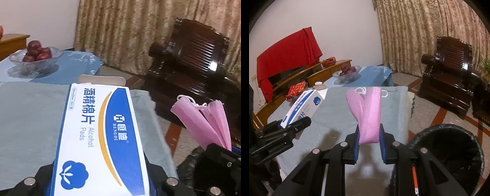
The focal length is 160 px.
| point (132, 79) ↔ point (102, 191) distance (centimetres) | 203.7 |
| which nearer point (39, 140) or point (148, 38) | point (39, 140) |
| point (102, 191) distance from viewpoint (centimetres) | 7.0 |
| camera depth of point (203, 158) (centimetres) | 36.0 |
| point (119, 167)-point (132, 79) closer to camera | point (119, 167) |
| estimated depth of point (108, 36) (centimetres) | 224.9 |
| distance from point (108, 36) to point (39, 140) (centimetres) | 219.1 |
